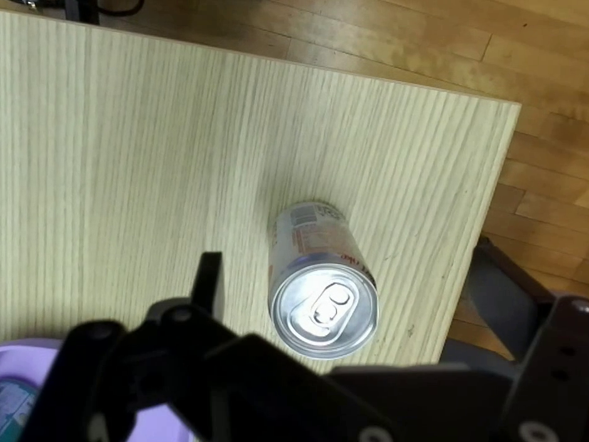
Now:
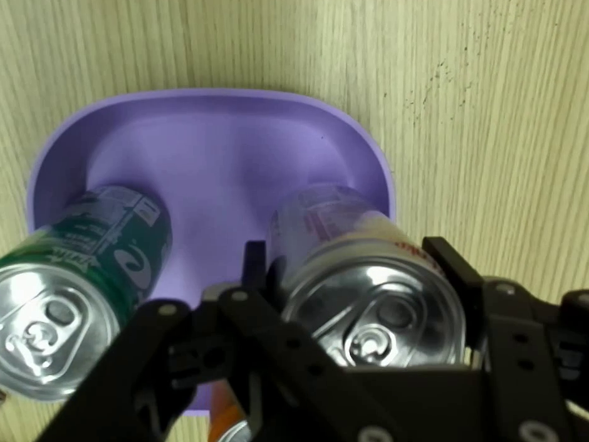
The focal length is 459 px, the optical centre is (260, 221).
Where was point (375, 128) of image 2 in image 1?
hidden
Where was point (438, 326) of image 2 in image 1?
moved
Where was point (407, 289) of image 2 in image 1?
moved
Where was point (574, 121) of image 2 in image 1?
hidden
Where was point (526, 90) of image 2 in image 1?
hidden
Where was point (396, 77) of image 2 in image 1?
hidden
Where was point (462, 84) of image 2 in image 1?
hidden
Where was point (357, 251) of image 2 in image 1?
moved
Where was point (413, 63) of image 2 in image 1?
hidden
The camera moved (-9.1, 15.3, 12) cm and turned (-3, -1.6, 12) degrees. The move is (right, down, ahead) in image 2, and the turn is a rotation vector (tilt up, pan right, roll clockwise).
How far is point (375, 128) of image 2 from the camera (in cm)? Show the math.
In image 1: hidden, so can't triangulate
Estimated depth ≈ 24.4 cm
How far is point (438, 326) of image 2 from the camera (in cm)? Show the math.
In image 1: it moved, so can't triangulate
Estimated depth ≈ 13.3 cm
